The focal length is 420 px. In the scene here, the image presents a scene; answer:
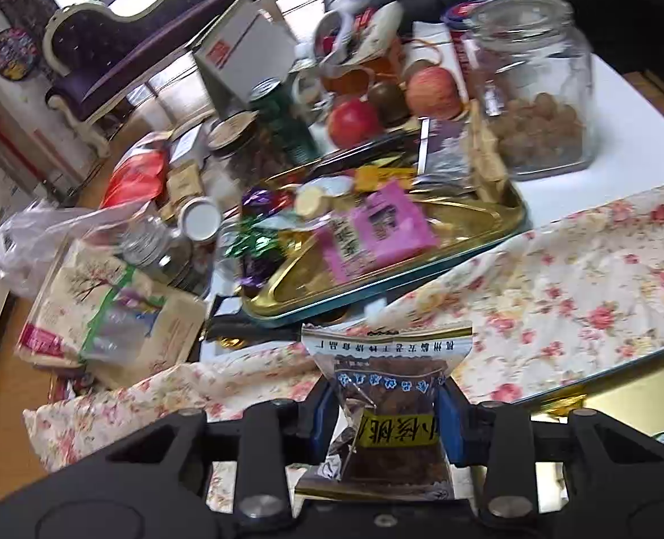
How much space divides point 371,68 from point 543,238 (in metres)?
0.433

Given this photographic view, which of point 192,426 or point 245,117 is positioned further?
point 245,117

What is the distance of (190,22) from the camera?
1.821m

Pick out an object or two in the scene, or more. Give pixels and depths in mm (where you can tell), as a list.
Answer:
- dark walnut snack packet (389,391): 121 mm
- glass jar (531,85)
- cloth (606,279): 326 mm

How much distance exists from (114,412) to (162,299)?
15.2 centimetres

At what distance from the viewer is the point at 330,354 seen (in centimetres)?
12.5

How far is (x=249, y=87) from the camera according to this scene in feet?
1.920

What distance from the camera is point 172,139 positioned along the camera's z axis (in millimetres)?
792

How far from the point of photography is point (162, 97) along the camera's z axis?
2473mm

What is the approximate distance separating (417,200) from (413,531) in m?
0.371

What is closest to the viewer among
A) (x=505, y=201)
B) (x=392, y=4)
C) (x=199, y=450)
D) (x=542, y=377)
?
(x=199, y=450)

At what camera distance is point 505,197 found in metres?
0.385

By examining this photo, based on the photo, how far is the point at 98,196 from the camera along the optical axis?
6.375ft

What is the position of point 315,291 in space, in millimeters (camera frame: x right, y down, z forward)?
(-16, 20, 404)

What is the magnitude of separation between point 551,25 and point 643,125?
216 millimetres

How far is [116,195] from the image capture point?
656 mm

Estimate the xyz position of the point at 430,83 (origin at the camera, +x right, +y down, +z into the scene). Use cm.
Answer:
(12.1, -24.4, 50.3)

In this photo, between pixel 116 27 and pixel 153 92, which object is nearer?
pixel 116 27
